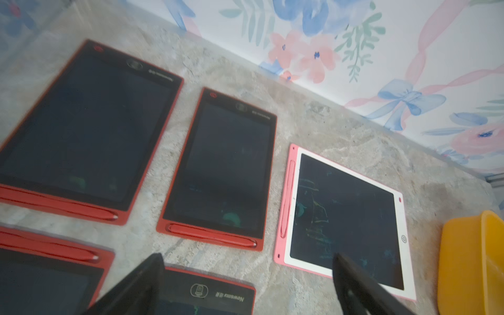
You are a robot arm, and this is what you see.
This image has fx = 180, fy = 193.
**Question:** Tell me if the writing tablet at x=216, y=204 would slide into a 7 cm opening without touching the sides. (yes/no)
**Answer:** no

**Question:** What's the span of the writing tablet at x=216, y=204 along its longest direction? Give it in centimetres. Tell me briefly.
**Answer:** Probably 22.1 cm.

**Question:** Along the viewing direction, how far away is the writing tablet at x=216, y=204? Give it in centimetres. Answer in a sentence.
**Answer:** The depth is 24.6 cm.

